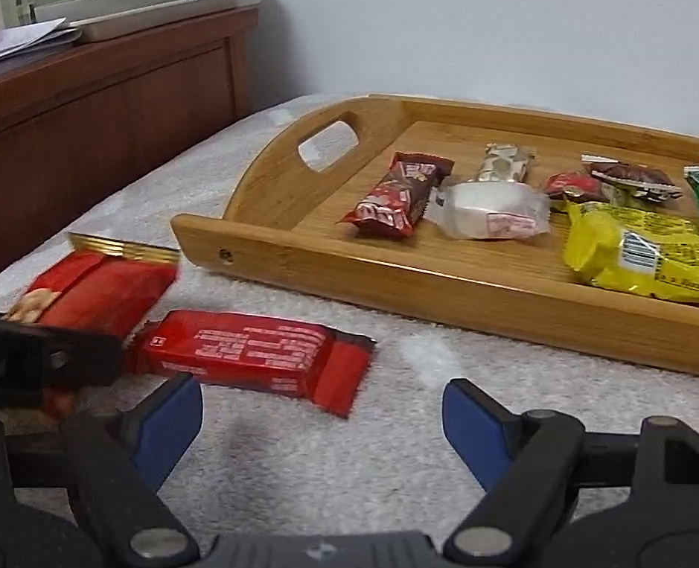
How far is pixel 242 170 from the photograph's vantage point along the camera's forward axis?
1.340 ft

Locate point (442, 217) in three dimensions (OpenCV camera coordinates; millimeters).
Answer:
(45, -32, 264)

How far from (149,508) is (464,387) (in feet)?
0.262

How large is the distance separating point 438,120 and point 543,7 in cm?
25.3

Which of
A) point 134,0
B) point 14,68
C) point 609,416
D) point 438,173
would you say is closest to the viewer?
point 609,416

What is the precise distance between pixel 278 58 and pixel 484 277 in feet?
1.944

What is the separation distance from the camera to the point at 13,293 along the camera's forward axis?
11.33 inches

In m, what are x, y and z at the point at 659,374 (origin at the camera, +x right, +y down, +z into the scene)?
(0.121, 0.036, 0.191)

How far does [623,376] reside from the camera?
0.192 meters

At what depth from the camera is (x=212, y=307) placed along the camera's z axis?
251 mm

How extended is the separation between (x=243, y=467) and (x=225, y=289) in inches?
4.25

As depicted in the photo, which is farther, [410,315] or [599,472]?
[410,315]

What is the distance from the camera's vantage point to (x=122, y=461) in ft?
0.250

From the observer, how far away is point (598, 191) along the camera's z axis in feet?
0.914

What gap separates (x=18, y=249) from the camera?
0.372 metres

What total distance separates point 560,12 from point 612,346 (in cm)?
49.1

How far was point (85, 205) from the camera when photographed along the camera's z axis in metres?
0.430

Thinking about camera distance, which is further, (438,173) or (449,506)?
(438,173)

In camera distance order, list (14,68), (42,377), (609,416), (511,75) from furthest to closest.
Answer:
(511,75) > (14,68) > (609,416) > (42,377)

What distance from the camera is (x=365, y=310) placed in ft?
0.778

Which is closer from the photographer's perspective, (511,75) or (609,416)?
(609,416)

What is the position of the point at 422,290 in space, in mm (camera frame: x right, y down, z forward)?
(29, 3, 217)

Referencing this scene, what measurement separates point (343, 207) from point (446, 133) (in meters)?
0.151
